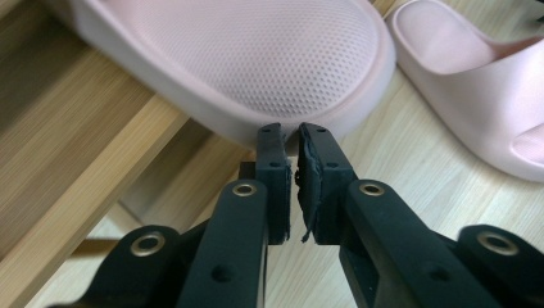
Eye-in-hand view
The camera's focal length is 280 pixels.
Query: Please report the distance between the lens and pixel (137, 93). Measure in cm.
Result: Approximately 16.6 cm.
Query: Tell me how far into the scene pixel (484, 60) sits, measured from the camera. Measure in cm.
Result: The camera is 31.1 cm from pixel (484, 60).
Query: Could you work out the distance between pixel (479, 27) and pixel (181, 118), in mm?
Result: My estimate is 396 mm.
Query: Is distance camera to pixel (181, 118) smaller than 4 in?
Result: no
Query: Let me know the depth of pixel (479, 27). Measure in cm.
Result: 35.2 cm or so.
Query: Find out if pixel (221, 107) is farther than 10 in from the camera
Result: no
